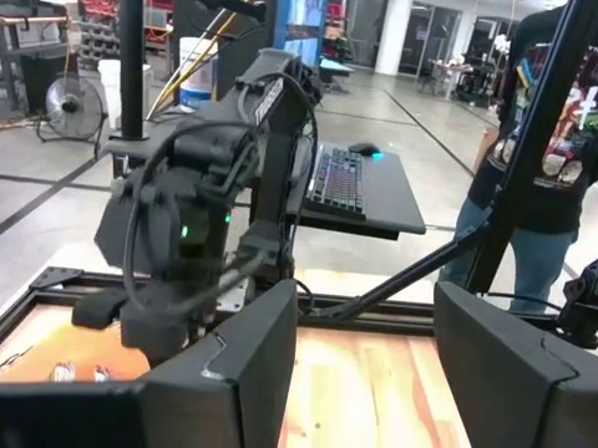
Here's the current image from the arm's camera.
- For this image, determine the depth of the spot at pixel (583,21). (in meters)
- Estimated at 0.466 meters.
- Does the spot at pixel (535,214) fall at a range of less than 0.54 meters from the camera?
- No.
